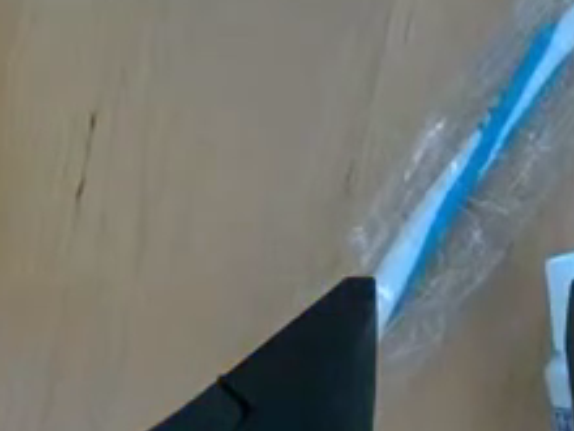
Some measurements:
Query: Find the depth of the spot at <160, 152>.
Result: 0.200 m
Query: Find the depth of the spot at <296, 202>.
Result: 0.190 m
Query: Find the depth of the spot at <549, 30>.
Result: 0.175 m
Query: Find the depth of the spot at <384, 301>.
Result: 0.180 m
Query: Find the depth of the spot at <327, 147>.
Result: 0.189 m
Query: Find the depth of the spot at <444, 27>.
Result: 0.184 m
